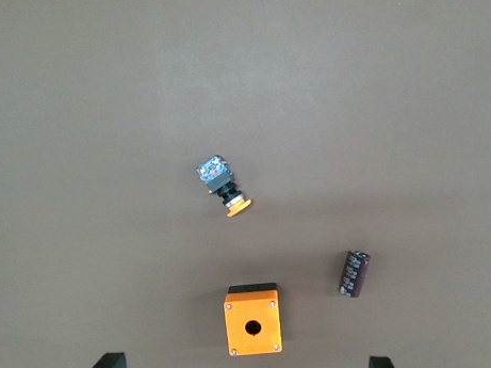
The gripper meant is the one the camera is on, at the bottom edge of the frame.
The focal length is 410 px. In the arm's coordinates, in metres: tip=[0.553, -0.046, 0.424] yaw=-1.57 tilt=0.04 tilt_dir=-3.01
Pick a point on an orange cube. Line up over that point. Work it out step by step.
Orange cube: at (252, 322)
Going straight down, the gripper lands at: (266, 210)
Offset right in the picture ≈ -0.020 m
Offset up in the picture ≈ -0.148 m
Picture right, in the arm's axes = (cos(yaw), sin(yaw)) = (cos(-1.57), sin(-1.57)) = (0.001, -1.000)
Picture up, in the arm's axes = (-sin(yaw), cos(yaw)) = (1.000, 0.001)
Move = offset right × picture right + offset up × picture up = -0.020 × (0.001, -1.000) + (-0.148) × (1.000, 0.001) = (-0.148, 0.020) m
Goal = tip + move = (0.553, -0.046) + (-0.148, 0.020) = (0.405, -0.026) m
Length of the move = √((-0.148)² + 0.020²) = 0.149 m
Lined up before moving (within 0.02 m)? 0.149 ≥ 0.02, so no
